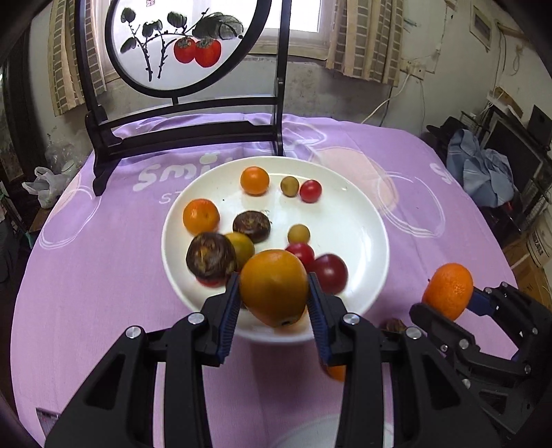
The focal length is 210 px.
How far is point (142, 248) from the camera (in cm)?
22.8
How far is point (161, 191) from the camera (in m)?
0.289
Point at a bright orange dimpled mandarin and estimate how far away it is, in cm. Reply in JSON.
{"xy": [449, 290], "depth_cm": 9.3}
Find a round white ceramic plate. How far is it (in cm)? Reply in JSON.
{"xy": [359, 220], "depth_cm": 26.1}
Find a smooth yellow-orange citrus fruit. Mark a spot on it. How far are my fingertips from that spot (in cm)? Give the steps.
Where the fingertips would meet: pixel (272, 282), depth ≈ 13.1 cm
Smooth yellow-orange citrus fruit: pixel (274, 287), depth ≈ 9.7 cm
Forward = object depth − fingertip depth = 9.7 − 13.1 = -3.4 cm
Right of the fingertips ≈ 0.1 cm
Down from the fingertips ≈ -0.6 cm
Total distance = √(forward² + right² + down²) = √((-3.4)² + 0.1² + (-0.6)²) = 3.5 cm
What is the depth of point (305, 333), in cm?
15.5
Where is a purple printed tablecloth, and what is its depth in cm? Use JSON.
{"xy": [104, 269], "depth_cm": 20.2}
